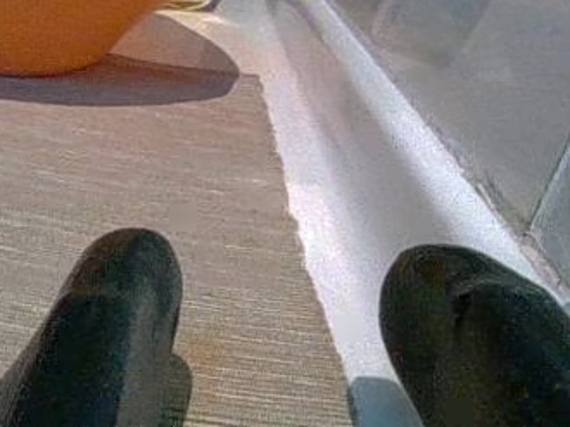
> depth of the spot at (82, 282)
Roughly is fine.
Close to 0.09 metres.
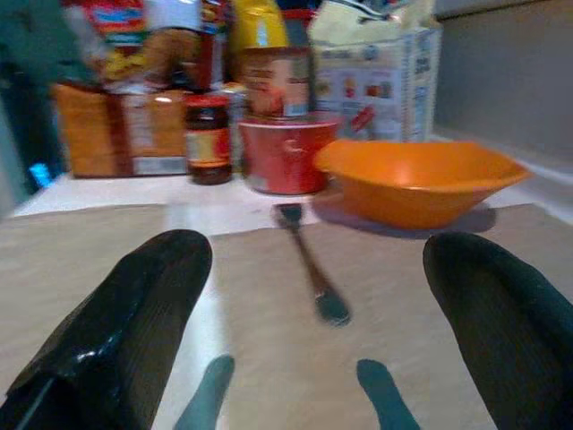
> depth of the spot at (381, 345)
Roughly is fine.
Close to 0.20 metres.
